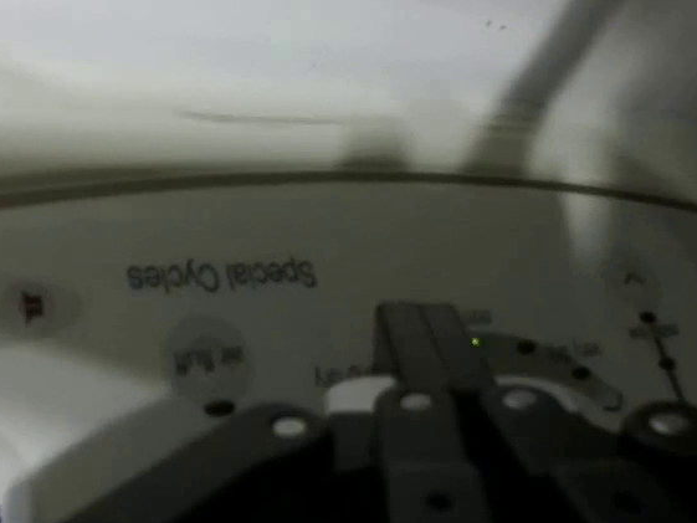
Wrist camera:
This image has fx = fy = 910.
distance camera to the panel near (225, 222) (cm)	18
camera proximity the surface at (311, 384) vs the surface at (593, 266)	surface at (311, 384)
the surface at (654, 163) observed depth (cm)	28
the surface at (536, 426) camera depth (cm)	12
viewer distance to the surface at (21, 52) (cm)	18
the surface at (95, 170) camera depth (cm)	17
